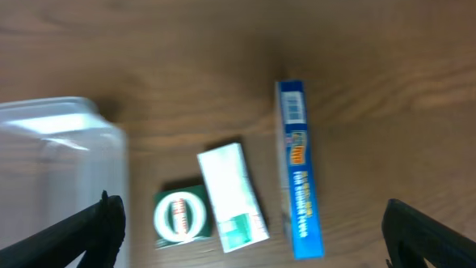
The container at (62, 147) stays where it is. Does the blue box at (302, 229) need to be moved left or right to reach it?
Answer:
left
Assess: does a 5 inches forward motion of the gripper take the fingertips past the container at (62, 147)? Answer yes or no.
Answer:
no
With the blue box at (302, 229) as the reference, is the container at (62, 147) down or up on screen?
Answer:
up
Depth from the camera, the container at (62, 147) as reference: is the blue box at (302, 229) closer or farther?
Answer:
closer
